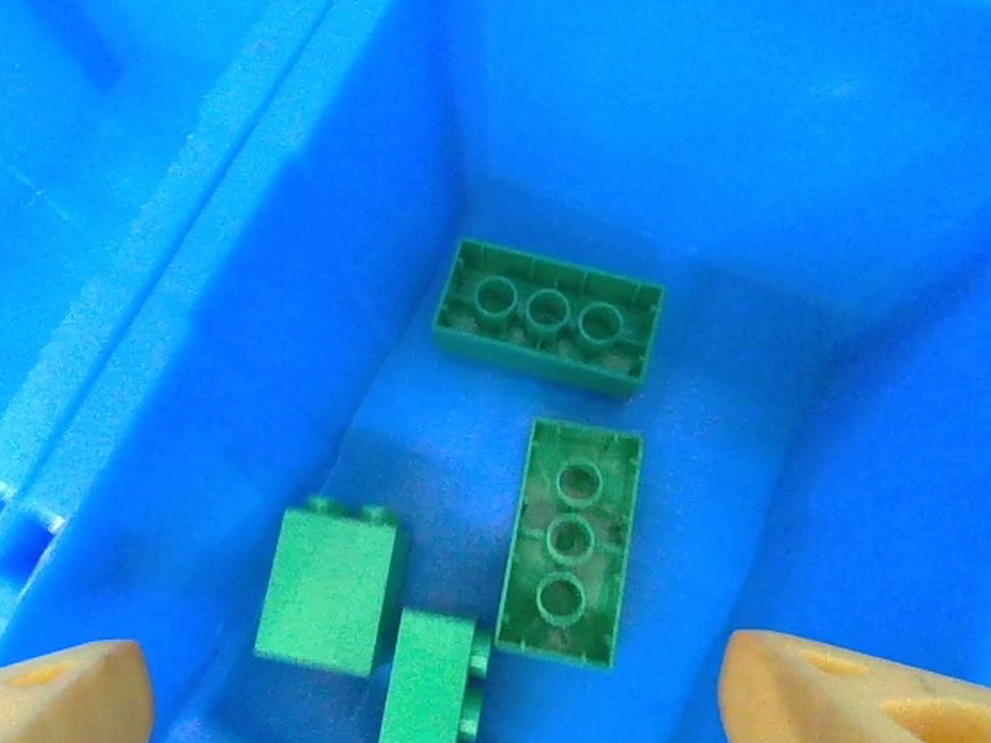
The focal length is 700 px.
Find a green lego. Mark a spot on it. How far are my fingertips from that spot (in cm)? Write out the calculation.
Where the fingertips would meet: pixel (436, 670), depth ≈ 9.3 cm
Green lego: pixel (551, 318), depth ≈ 21.6 cm
Ahead = object depth - fingertip depth = 21.6 - 9.3 = 12.3 cm
Right of the fingertips ≈ 3.7 cm
Down from the fingertips ≈ -6.3 cm
Distance = sqrt(ahead^2 + right^2 + down^2) = sqrt(12.3^2 + 3.7^2 + (-6.3)^2) = 14.3 cm
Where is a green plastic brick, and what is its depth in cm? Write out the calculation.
Pixel: (562, 594)
Edge pixels: (552, 657), (590, 428)
Apparent span = sqrt((590 - 552)^2 + (657 - 428)^2) = 232 px
Actual span ≈ 6.4 cm
Distance = focal length * actual span / apparent span = 700 * 6.4 / 232 = 19.3 cm
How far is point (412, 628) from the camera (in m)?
0.178
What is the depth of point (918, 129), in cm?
14.7
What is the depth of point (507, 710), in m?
0.201
